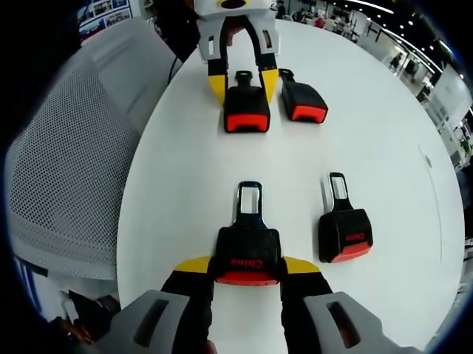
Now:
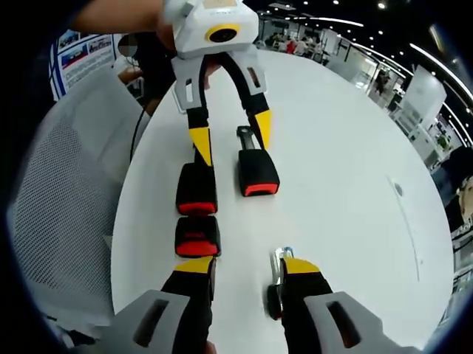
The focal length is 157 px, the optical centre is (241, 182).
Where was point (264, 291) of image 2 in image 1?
[315, 224]
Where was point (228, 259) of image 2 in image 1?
[275, 180]
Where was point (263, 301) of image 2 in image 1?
[312, 237]
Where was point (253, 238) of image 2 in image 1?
[302, 161]
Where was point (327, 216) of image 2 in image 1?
[370, 157]
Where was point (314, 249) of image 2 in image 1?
[362, 186]
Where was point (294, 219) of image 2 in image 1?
[341, 151]
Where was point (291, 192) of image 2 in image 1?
[336, 127]
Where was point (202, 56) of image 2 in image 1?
moved
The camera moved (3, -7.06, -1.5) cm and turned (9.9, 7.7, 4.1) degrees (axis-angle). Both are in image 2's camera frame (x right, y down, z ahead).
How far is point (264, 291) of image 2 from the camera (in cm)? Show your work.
Same point in image 1: (315, 224)
Lens distortion: too large to triangulate
Estimated depth ≈ 15.5 cm
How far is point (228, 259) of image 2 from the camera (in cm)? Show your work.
Same point in image 1: (275, 180)
Lens distortion: too large to triangulate
Estimated depth ≈ 17.6 cm
